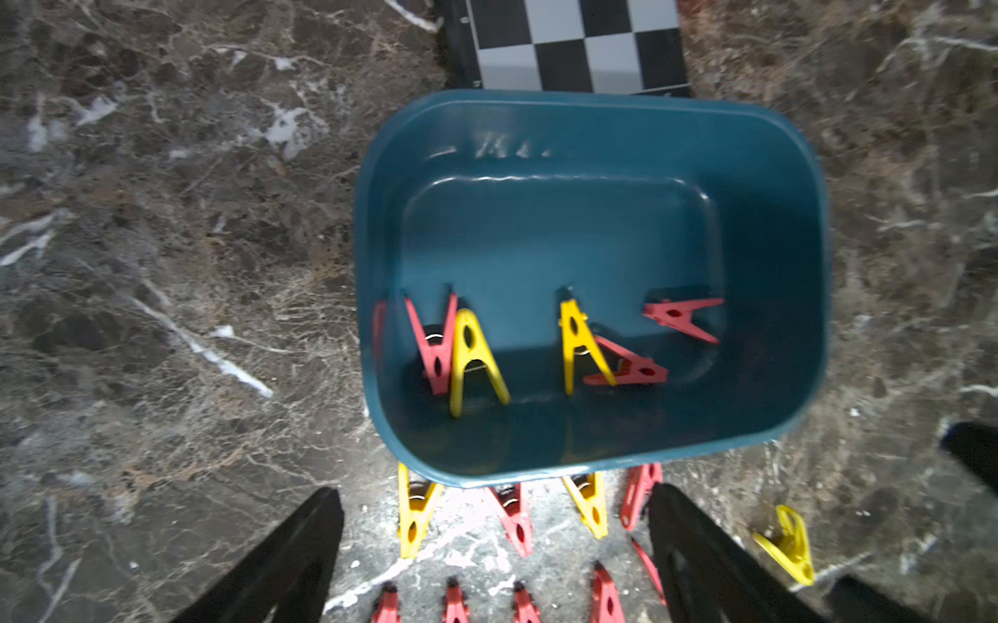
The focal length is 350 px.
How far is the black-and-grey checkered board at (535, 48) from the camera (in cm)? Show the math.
True size ≈ 14.1 cm
Edge pixels: (449, 48), (681, 48)
Apparent size = 681 − 449 = 232 px
Distance = focal length × true size / apparent size = 350 × 14.1 / 232 = 21.3 cm
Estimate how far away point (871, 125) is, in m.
0.279
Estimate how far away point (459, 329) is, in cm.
20.5
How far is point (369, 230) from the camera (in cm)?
14.9
